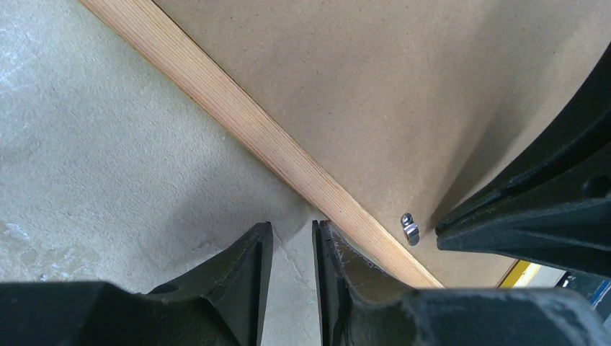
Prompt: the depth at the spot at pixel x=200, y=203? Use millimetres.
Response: The spot at pixel x=200, y=203 sits about 135 millimetres away.

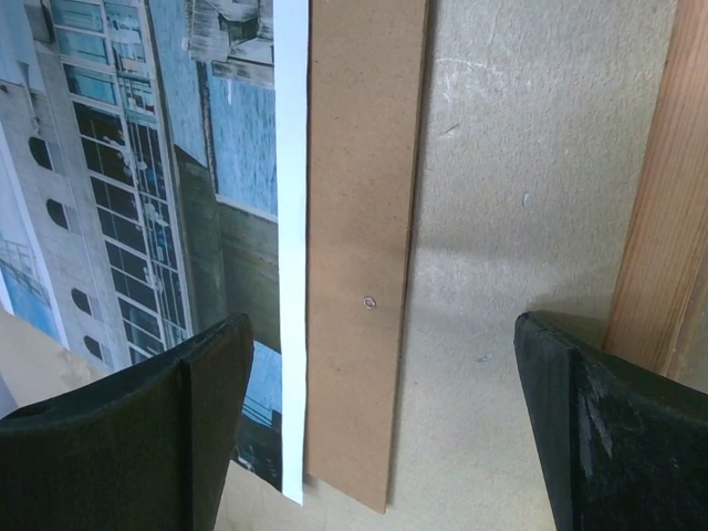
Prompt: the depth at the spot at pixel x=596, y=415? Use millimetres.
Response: The spot at pixel x=596, y=415 sits about 89 millimetres away.

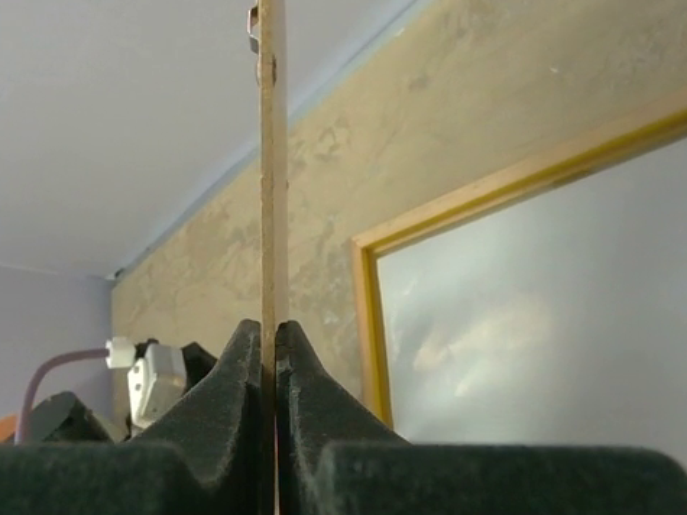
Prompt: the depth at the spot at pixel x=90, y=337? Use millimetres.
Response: The spot at pixel x=90, y=337 sits about 1047 millimetres away.

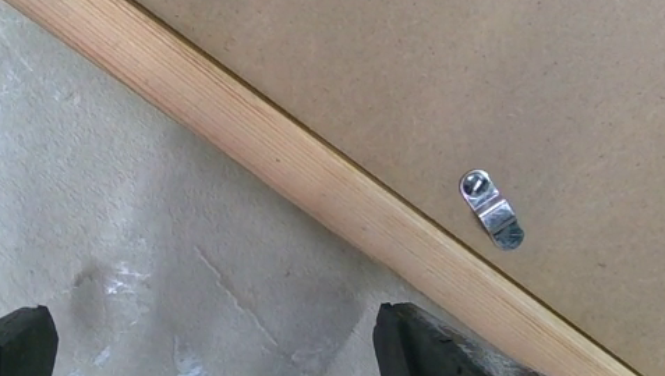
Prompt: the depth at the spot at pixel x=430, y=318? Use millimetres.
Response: The spot at pixel x=430, y=318 sits about 134 millimetres away.

